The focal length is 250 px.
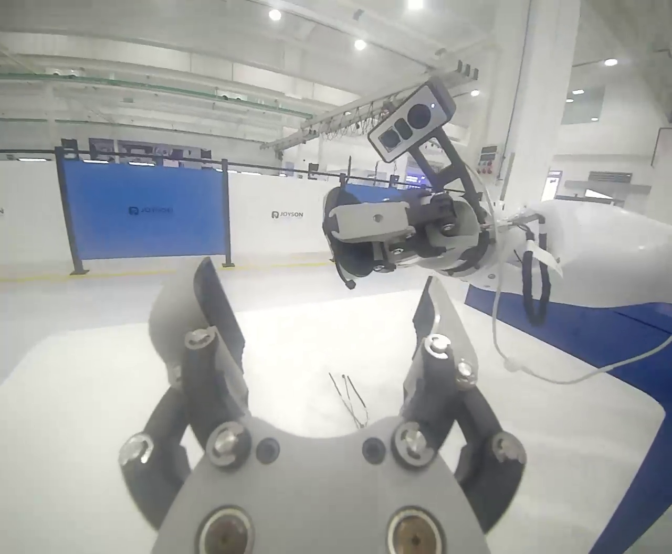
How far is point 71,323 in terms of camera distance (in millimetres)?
1622

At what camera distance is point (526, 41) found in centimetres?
342.4

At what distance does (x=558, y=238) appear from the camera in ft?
0.661

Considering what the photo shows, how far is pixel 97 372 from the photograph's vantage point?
0.369 meters

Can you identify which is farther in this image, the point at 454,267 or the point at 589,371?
the point at 589,371

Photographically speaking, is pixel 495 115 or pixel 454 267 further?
pixel 495 115

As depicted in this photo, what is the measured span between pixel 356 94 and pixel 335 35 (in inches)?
61.98

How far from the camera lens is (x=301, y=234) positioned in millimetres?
3308

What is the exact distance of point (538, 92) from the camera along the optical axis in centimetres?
363.4

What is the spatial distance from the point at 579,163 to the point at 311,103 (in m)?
6.668

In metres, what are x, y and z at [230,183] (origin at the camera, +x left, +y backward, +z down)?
(1.055, -2.733, -1.025)

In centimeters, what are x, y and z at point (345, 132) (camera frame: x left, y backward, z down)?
(-49.0, -637.2, -370.2)

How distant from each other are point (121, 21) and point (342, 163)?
16.016 ft

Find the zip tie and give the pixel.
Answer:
[350,284]

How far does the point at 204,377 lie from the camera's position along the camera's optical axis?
7.3 cm

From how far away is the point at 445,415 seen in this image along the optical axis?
7.5cm

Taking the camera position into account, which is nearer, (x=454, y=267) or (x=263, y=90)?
(x=454, y=267)

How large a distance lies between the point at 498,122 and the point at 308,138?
14.177 feet
